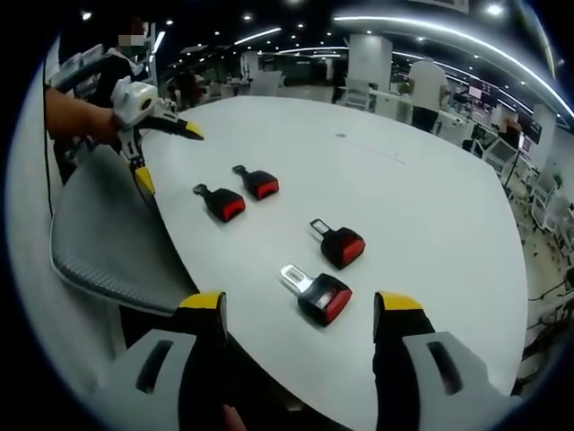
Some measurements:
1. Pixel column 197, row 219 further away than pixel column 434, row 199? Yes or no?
no
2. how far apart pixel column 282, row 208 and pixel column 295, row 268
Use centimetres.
roughly 13.4 centimeters
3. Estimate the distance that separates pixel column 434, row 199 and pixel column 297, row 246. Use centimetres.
Approximately 40.0 centimeters.
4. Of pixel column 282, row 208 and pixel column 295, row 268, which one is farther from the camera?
It would be pixel column 282, row 208.
